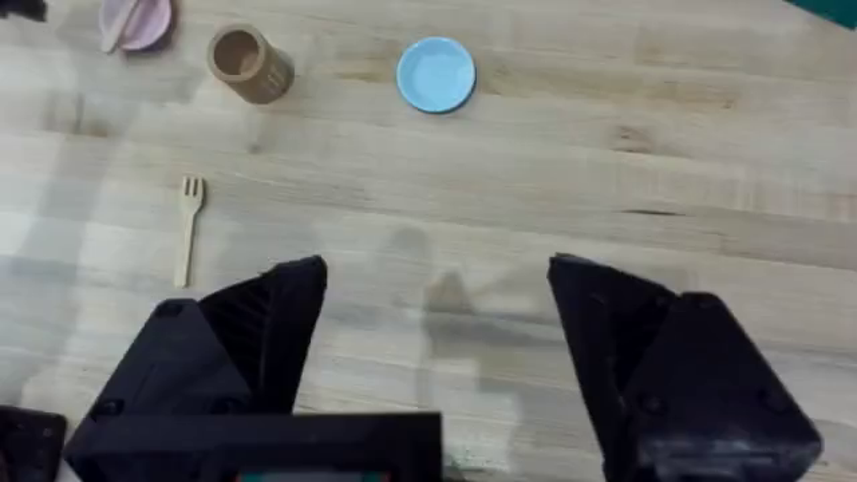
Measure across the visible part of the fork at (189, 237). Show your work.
True size: about 11.4 cm
Edge pixels: (186, 286), (193, 176)
Apparent size = sqrt((193 - 186)^2 + (286 - 176)^2) = 110 px
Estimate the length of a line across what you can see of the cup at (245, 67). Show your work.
True size: about 5.4 cm
Edge pixels: (229, 85), (269, 44)
Apparent size = sqrt((269 - 229)^2 + (85 - 44)^2) = 57 px
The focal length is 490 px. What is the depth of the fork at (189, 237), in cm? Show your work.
Depth = focal length * true size / apparent size = 490 * 11.4 / 110 = 50.8 cm
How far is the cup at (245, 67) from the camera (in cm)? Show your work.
Depth = focal length * true size / apparent size = 490 * 5.4 / 57 = 46.4 cm
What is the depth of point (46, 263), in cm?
51.2
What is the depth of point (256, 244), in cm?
50.0
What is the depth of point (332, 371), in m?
0.482
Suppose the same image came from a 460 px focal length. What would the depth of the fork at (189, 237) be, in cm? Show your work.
Depth = focal length * true size / apparent size = 460 * 11.4 / 110 = 47.7 cm
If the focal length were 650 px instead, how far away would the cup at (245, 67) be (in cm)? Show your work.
Depth = focal length * true size / apparent size = 650 * 5.4 / 57 = 61.6 cm
